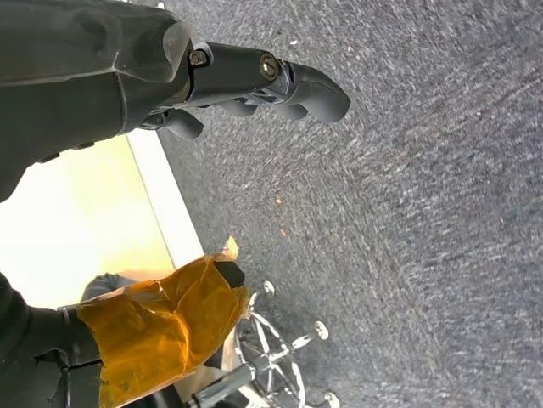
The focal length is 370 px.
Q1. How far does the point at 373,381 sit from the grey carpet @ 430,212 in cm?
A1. approximately 37.3 centimetres

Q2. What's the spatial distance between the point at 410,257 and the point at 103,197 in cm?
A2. approximately 97.9 centimetres

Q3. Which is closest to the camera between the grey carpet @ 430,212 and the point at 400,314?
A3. the grey carpet @ 430,212

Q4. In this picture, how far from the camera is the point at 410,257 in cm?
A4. approximately 59.6 centimetres

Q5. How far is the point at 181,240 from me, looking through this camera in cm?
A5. approximately 121.5 centimetres

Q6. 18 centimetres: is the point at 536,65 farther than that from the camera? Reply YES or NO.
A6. YES

